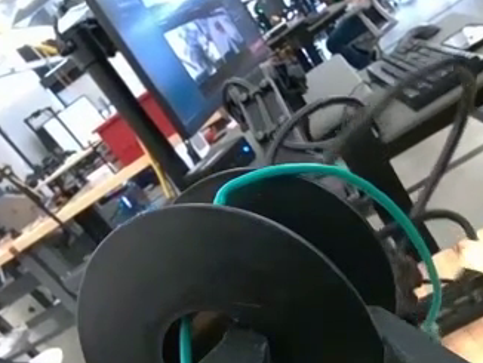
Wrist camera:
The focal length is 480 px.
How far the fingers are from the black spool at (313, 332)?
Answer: 0.9 in
